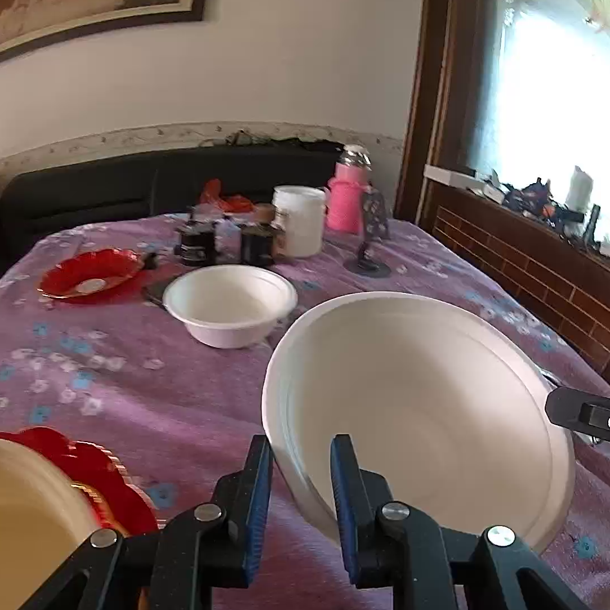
[request] Moving the red dish at (x=83, y=275) away from the photo's centre by pushing: which side is the pusher on, left or right?
[reply] right
[request] I want a half-size crop that excludes the red dish at (x=83, y=275). Which half do I discard, right or left?
[reply] left
